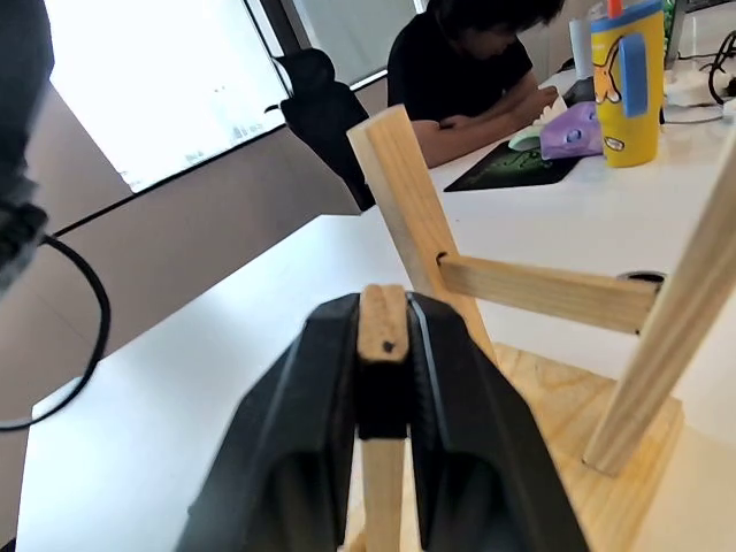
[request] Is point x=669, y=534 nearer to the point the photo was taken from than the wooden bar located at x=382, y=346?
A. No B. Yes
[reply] A. No
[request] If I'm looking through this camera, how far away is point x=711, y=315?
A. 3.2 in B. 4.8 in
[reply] B. 4.8 in
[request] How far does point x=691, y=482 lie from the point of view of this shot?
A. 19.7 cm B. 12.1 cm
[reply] A. 19.7 cm
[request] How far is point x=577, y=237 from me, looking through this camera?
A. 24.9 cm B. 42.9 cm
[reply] B. 42.9 cm
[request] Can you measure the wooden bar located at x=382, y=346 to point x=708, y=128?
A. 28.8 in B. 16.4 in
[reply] A. 28.8 in
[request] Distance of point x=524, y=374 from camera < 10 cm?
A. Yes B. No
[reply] B. No
